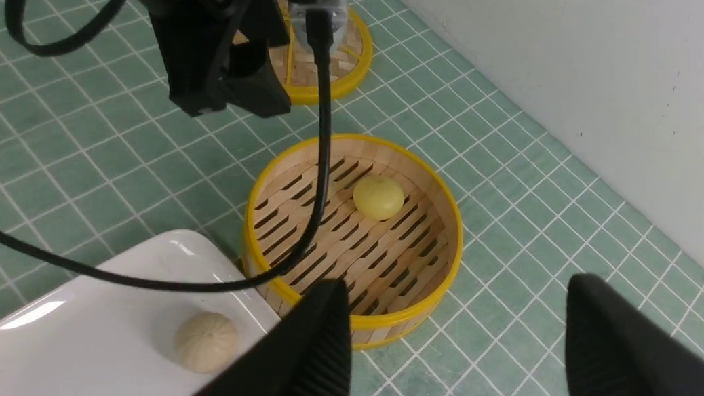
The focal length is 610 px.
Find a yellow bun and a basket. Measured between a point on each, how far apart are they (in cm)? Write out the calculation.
Yellow bun: pixel (379, 194), depth ≈ 65.5 cm
Basket: pixel (394, 258), depth ≈ 65.6 cm
Gap in the image plane ≈ 6.9 cm
Depth gap = 65.6 - 65.5 = 0.1 cm
Total distance = √(gap in the image plane² + depth gap²) = √(6.9² + 0.1²) = 6.9 cm
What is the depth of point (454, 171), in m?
0.805
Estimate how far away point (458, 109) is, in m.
0.881
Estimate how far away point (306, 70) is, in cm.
79.4
